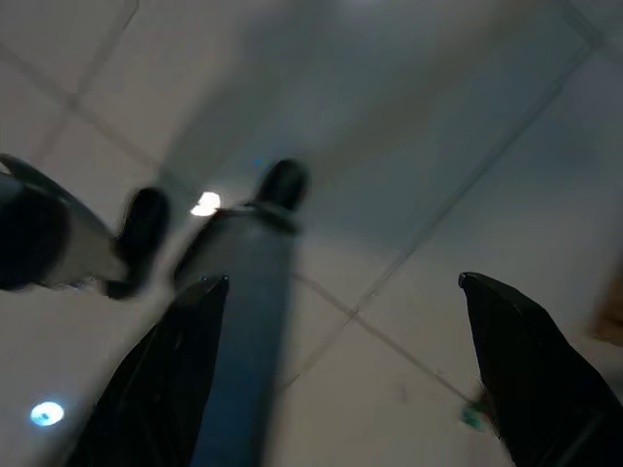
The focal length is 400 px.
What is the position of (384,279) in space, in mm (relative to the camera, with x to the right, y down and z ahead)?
(113, 71, 610)

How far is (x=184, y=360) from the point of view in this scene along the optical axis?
0.080 meters

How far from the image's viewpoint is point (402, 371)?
0.654 metres

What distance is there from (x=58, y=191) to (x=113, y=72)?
0.280 metres

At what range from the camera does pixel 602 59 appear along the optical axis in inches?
22.14

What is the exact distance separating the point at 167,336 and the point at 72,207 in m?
0.356

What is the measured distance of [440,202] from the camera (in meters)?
0.586

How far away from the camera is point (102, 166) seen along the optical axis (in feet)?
1.938

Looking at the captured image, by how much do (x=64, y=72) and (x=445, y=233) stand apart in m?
0.606

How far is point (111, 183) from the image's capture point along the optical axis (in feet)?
1.955

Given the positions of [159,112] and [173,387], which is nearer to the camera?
[173,387]

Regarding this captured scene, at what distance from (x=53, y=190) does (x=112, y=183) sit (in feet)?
0.826

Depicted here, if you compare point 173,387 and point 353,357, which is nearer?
point 173,387

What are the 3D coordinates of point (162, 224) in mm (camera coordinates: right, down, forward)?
(-225, -14, 598)

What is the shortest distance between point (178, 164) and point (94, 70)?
17.7 cm

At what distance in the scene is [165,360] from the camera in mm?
77

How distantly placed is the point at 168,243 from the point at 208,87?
0.793 feet

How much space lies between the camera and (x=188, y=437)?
79 millimetres

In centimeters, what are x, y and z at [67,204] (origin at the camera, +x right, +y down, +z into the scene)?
(-22.7, -2.7, 36.7)

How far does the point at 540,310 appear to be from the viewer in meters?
0.085

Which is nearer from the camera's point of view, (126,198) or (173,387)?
(173,387)
